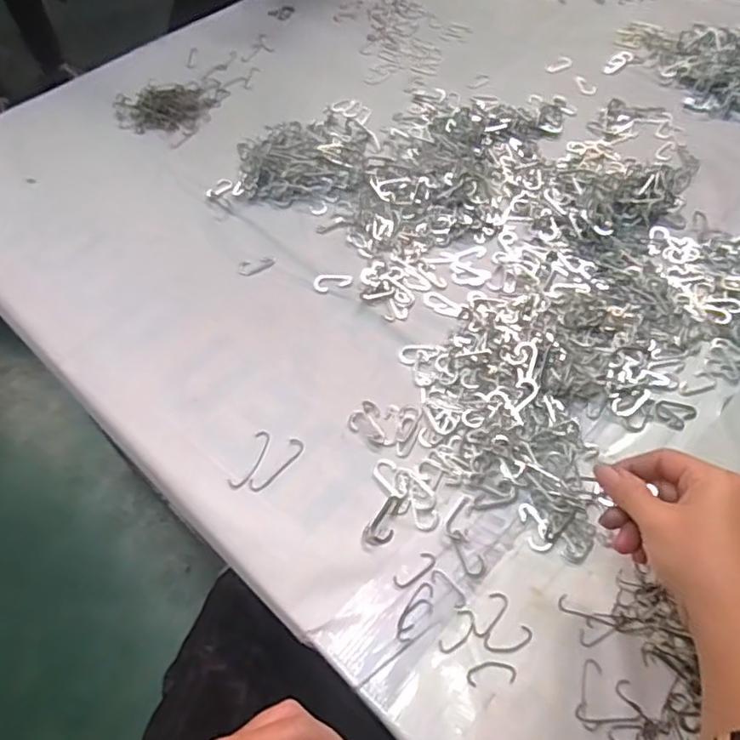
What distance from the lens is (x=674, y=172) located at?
0.67 meters

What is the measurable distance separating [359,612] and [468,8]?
35.12 inches

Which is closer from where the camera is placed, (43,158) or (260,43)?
(43,158)

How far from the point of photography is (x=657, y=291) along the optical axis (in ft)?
1.84

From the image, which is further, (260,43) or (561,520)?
(260,43)

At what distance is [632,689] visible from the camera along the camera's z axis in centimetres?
38.0

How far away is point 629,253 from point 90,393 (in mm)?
515

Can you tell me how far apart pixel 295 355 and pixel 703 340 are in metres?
0.37

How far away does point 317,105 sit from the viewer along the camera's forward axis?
0.75 meters

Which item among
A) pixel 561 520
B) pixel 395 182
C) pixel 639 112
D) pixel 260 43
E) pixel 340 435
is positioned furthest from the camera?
pixel 260 43

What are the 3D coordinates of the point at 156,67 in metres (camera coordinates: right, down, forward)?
(-0.283, -0.401, 0.785)

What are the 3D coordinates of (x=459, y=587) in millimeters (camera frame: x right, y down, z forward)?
(63, 153, 418)

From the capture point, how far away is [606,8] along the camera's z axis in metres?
0.89

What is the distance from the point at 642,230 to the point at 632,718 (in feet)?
1.48

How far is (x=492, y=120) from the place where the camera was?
705mm

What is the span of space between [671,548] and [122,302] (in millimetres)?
487

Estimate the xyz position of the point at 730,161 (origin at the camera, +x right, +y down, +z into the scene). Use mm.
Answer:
(418, -242, 687)

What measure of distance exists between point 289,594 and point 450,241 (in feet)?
1.23

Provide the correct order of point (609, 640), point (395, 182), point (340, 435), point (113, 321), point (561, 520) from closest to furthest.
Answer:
point (609, 640) → point (561, 520) → point (340, 435) → point (113, 321) → point (395, 182)

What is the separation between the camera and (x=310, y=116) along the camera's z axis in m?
0.74

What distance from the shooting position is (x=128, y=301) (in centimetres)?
55.8

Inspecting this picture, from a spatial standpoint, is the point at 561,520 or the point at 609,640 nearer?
the point at 609,640

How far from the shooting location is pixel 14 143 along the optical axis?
697mm
